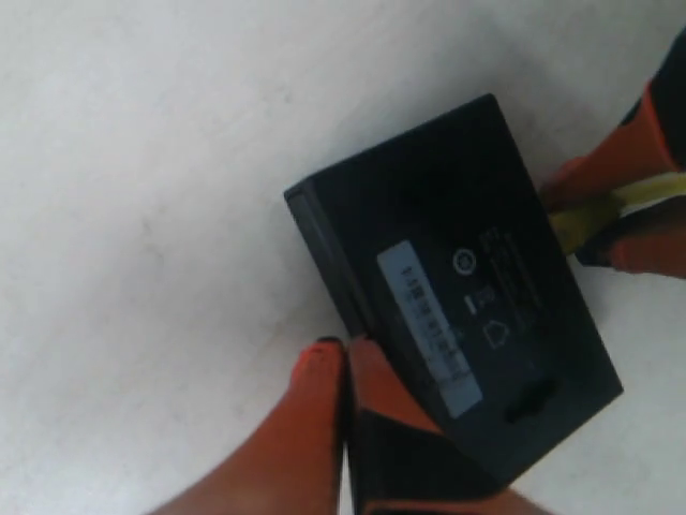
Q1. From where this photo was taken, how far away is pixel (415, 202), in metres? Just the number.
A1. 0.120

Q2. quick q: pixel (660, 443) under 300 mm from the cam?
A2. yes

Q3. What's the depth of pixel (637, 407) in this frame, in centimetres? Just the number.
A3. 16.0

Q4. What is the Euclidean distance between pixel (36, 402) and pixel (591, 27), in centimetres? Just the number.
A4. 18.8

